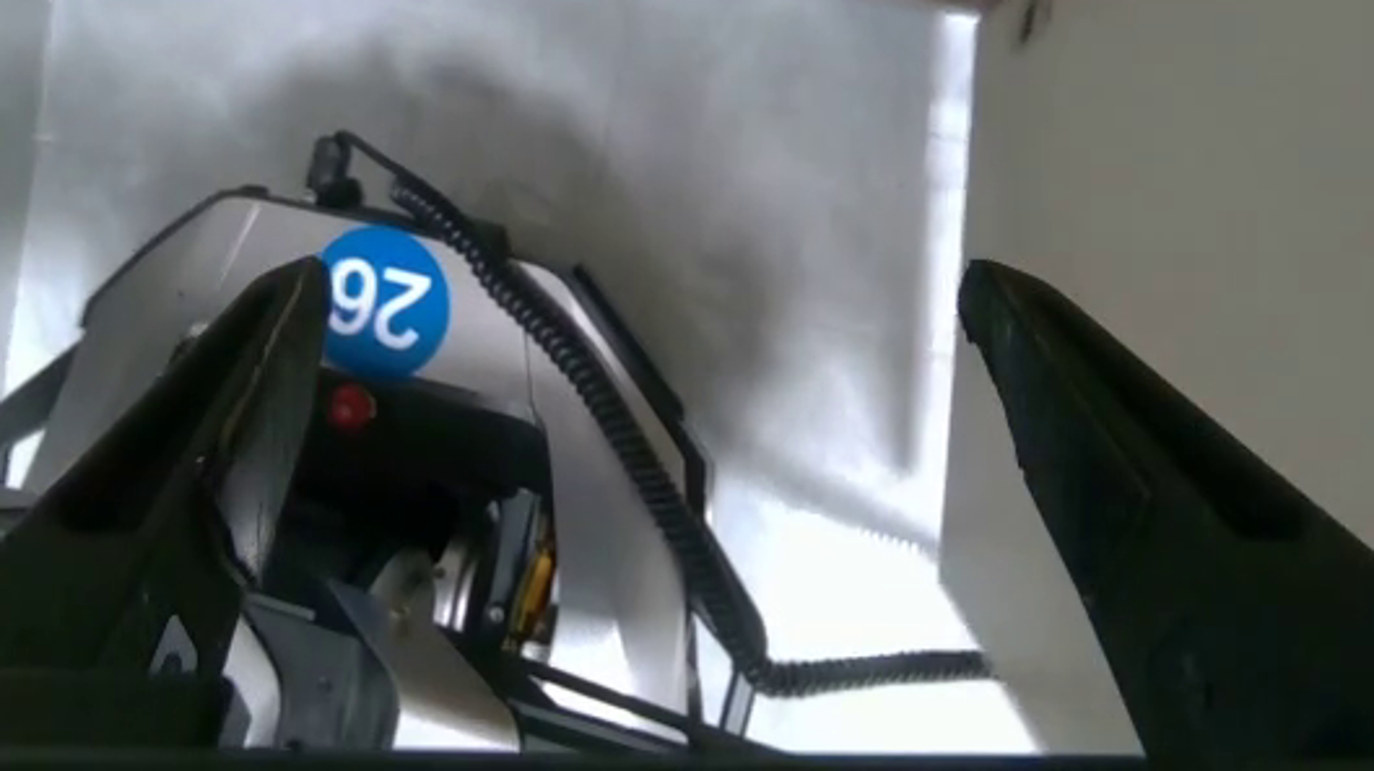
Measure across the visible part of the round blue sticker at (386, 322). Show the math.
Real span: about 9.7 cm
Edge pixels: (384, 226), (388, 377)
Span in pixels = sqrt((388 - 384)^2 + (377 - 226)^2) = 151 px
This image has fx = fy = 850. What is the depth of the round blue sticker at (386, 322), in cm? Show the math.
Distance = focal length * real span / span in pixels = 850 * 9.7 / 151 = 54.6 cm
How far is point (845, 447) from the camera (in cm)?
75.2
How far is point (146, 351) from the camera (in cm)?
57.8
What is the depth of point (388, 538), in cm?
52.9
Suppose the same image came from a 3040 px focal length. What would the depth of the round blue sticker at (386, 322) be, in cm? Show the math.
Distance = focal length * real span / span in pixels = 3040 * 9.7 / 151 = 195.3 cm
